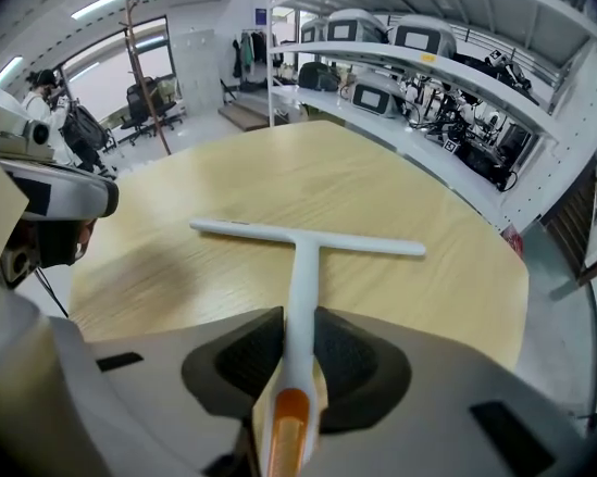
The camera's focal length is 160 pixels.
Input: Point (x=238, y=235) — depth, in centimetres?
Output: 15.7 cm
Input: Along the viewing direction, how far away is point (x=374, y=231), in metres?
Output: 0.171 m
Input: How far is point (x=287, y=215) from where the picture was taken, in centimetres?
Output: 17.9 cm
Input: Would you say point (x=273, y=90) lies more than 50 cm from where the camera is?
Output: Yep
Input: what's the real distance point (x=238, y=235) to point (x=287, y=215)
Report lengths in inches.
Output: 2.2 in
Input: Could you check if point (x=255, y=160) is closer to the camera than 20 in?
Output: Yep
